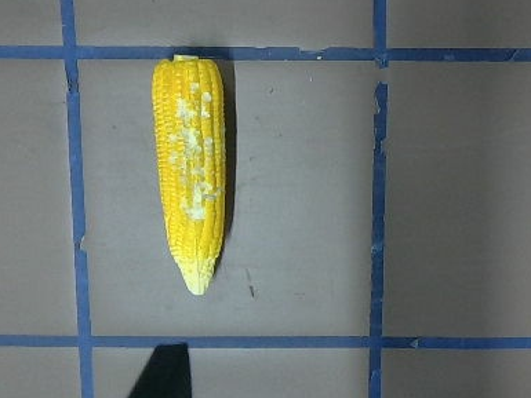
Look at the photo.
Aligning the TCP with the corn located at (186,84) requires a shift to the left.
Looking down the gripper's axis, the fingertips are behind the corn located at (186,84) by 11.7 inches.
